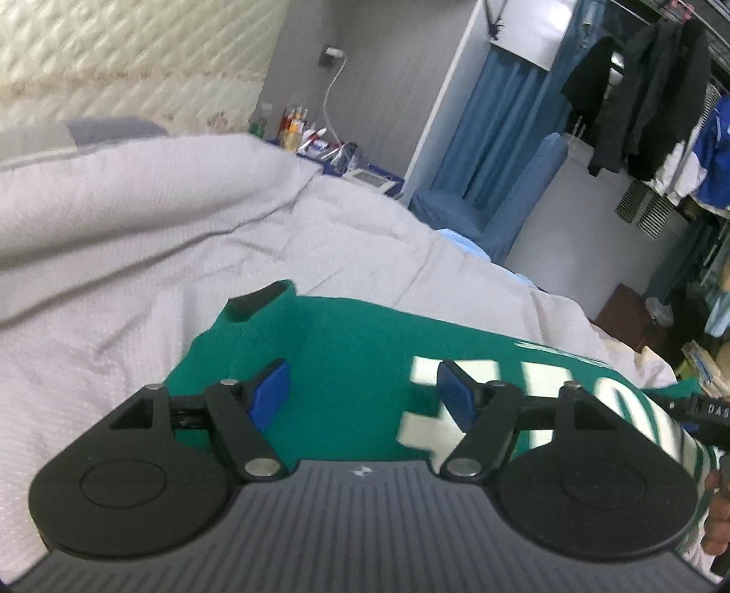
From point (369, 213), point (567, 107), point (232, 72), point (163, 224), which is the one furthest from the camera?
point (567, 107)

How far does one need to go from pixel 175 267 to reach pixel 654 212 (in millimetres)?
2009

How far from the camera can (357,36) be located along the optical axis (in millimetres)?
1142

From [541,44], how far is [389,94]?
1.25 meters

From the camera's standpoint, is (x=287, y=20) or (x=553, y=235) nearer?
(x=287, y=20)

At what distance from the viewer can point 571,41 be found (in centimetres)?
137.4

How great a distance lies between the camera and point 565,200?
1.96m

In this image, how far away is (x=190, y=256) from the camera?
1.178 feet

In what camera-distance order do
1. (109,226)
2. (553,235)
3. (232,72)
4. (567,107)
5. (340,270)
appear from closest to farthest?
1. (109,226)
2. (340,270)
3. (232,72)
4. (567,107)
5. (553,235)

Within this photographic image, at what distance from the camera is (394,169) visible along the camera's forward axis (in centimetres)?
136.4

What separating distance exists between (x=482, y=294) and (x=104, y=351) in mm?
502

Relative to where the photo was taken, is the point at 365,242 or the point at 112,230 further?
the point at 365,242

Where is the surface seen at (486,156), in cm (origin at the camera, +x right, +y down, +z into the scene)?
(73.6, -84.3, 200.6)

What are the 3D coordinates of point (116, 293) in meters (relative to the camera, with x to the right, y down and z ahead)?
(-0.250, 0.006, 0.268)

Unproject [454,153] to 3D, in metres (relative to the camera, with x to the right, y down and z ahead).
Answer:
(0.523, -0.858, 2.026)

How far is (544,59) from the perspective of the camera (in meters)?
1.56

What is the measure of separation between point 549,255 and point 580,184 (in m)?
0.55

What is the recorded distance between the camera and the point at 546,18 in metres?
1.41

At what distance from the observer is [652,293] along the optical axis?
6.101 feet

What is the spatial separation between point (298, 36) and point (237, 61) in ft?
1.16

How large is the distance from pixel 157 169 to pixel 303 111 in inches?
41.91

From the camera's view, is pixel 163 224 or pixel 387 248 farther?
pixel 387 248

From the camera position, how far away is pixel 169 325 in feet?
0.88
